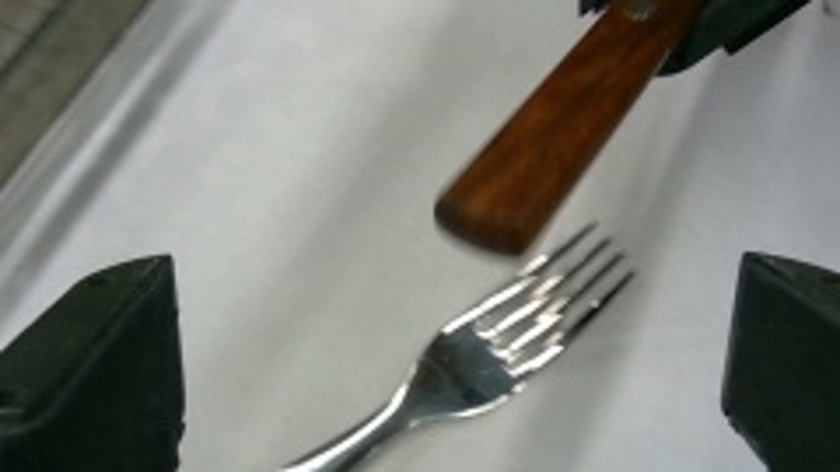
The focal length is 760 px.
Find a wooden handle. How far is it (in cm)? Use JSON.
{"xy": [505, 194], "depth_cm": 12.0}
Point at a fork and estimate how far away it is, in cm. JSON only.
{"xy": [516, 330], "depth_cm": 20.4}
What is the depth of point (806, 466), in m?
0.084
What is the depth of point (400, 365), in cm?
20.0
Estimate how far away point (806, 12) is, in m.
0.247
